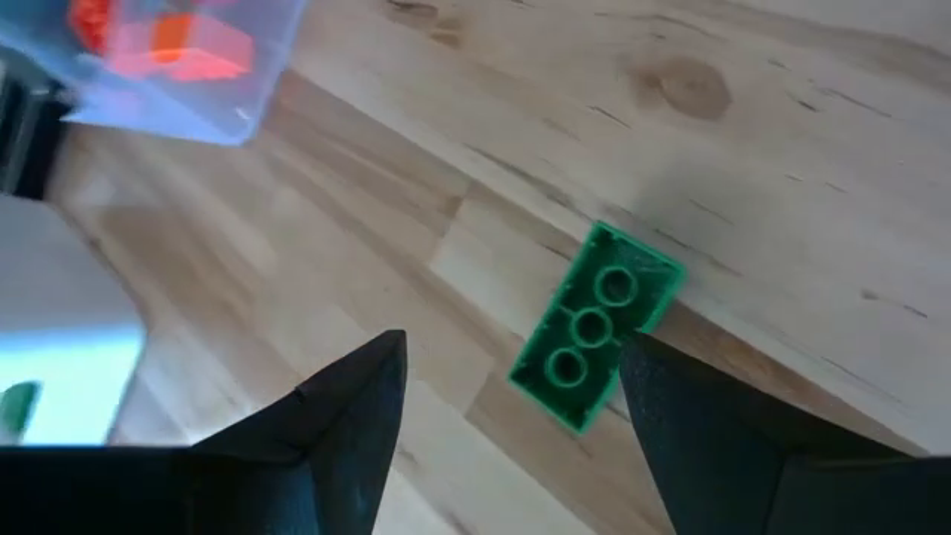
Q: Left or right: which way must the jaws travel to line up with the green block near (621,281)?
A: Right
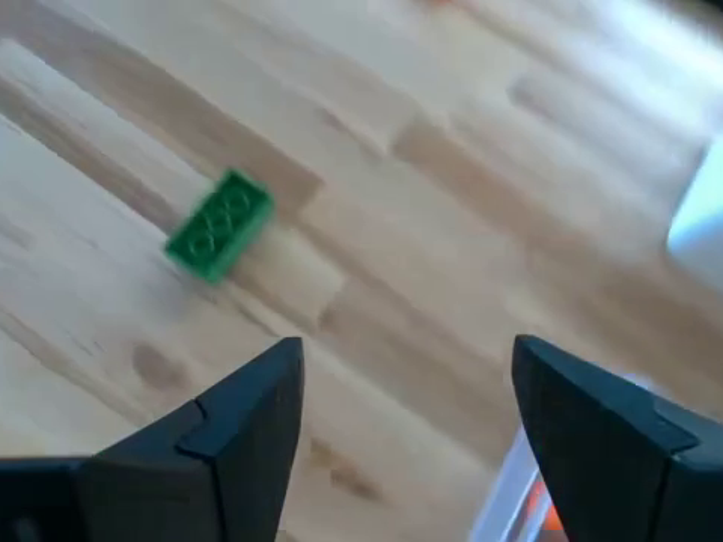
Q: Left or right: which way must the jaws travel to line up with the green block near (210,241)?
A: Left
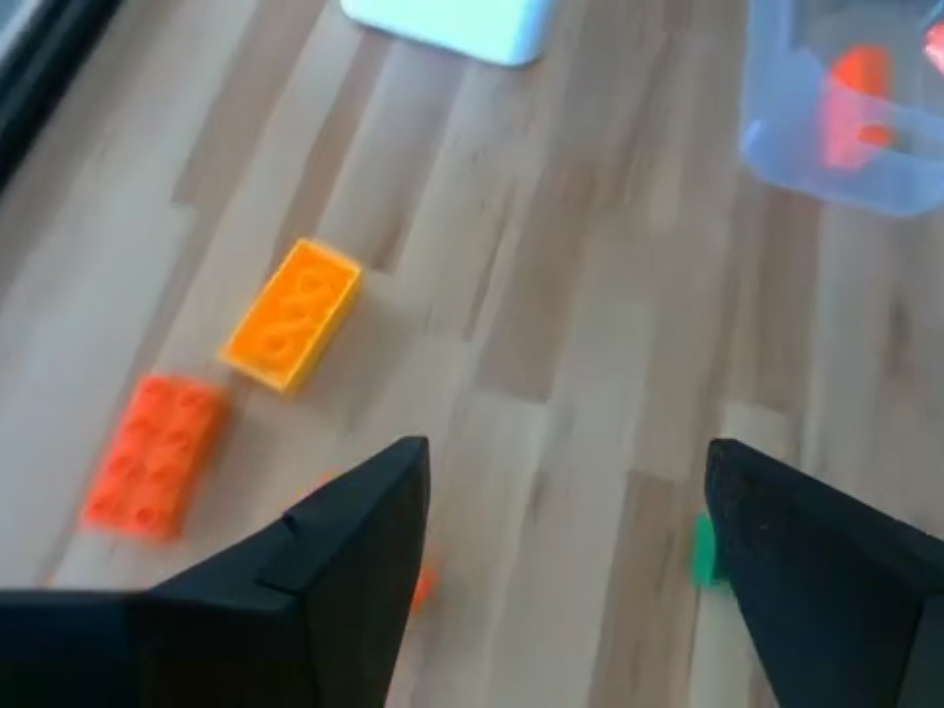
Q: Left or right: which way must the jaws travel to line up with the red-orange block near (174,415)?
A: Left
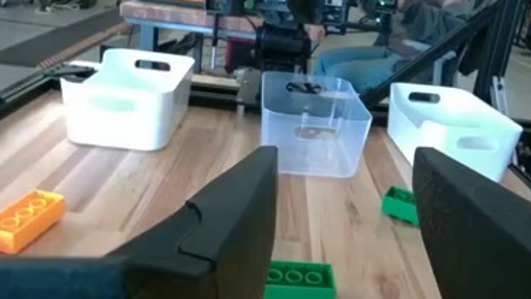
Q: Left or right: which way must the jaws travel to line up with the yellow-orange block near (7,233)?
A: Left
